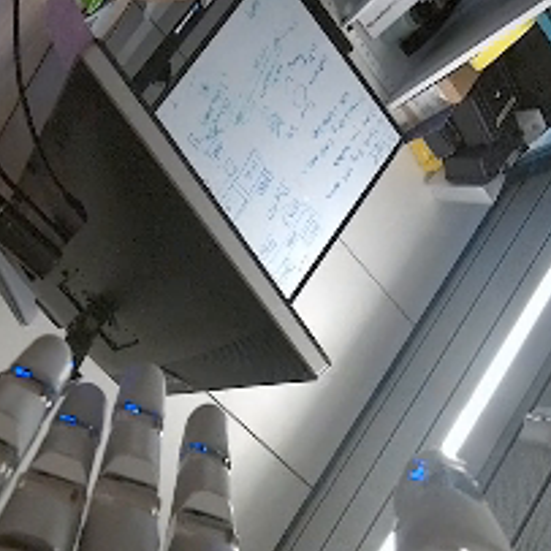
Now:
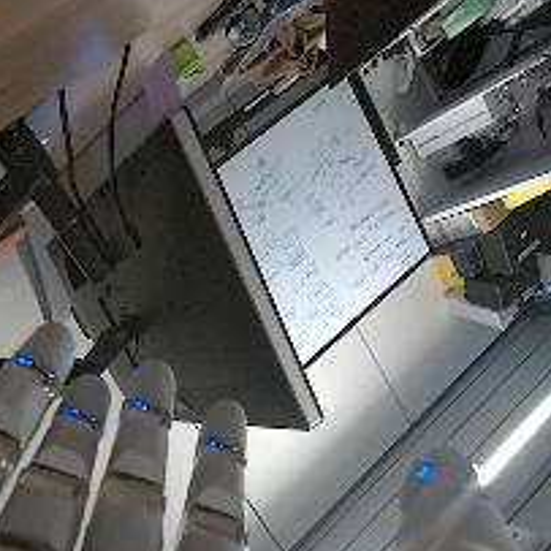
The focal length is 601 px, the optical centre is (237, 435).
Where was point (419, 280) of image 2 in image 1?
[395, 173]
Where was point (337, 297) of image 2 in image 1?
[314, 212]
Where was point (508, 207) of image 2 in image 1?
[477, 69]
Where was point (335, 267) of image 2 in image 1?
[305, 181]
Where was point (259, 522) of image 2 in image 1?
[278, 462]
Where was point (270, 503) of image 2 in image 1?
[285, 439]
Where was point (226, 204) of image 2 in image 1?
[172, 149]
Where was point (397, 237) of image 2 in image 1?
[364, 132]
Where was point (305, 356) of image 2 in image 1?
[291, 288]
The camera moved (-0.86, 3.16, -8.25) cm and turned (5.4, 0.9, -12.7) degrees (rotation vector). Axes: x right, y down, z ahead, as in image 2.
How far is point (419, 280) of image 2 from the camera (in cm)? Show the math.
In image 1: (395, 173)
Lens distortion: small, but non-square pixels can throw off triangulation
Depth by eye ≈ 295.4 cm
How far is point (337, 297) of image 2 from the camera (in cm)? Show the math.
In image 1: (314, 212)
Lens distortion: small, but non-square pixels can throw off triangulation
Depth by eye ≈ 244.8 cm
